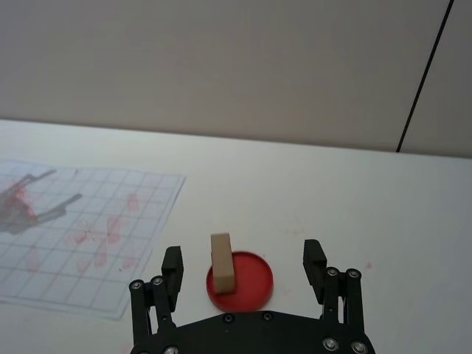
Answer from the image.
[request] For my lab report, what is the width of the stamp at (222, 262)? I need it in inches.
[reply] 0.7 in
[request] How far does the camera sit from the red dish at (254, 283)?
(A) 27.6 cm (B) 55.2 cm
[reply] A
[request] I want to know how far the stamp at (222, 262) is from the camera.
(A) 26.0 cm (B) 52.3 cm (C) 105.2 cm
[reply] A
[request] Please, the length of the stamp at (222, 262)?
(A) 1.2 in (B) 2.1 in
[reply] B
